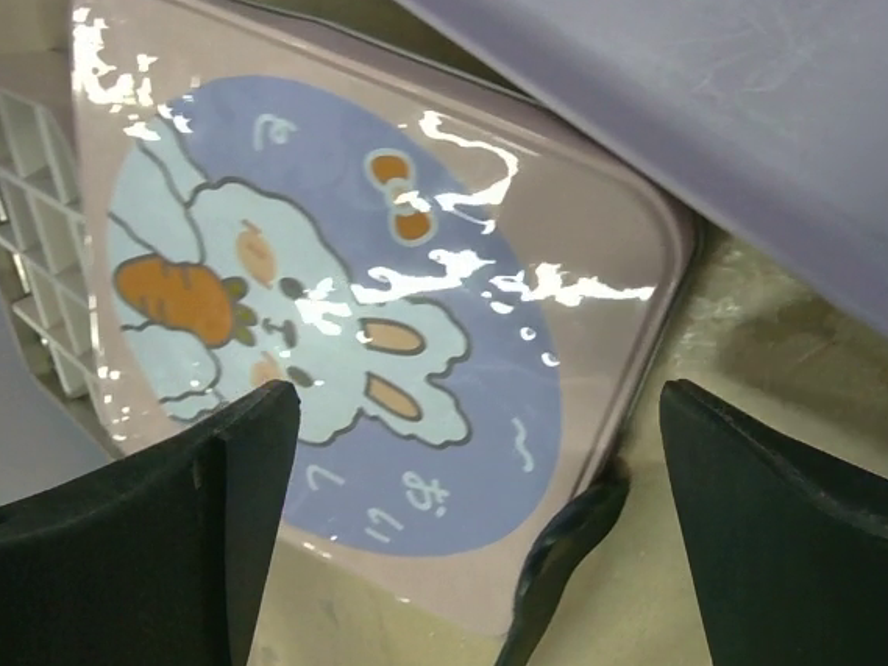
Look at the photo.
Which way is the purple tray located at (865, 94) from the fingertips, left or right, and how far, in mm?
In the left-right direction, the purple tray located at (865, 94) is displaced from the claw by 66 mm to the right.
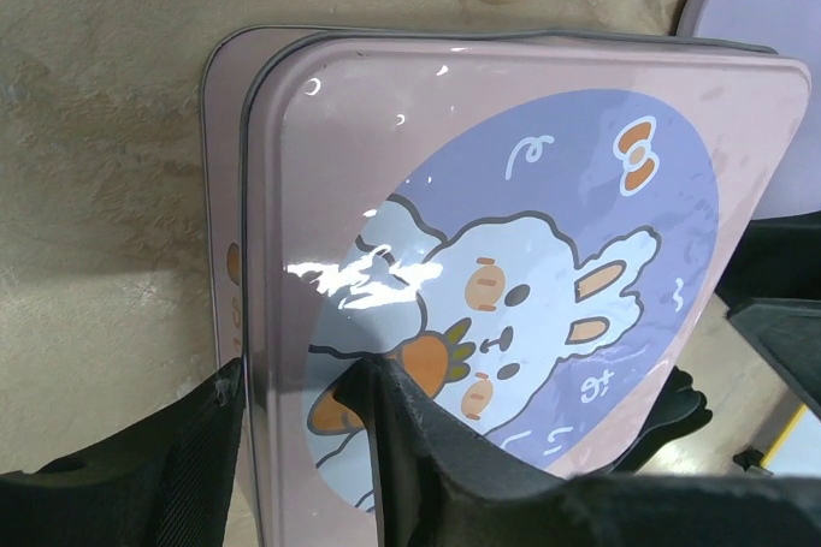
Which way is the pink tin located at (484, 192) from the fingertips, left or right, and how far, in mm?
In the left-right direction, the pink tin located at (484, 192) is displaced from the claw by 44 mm to the right.
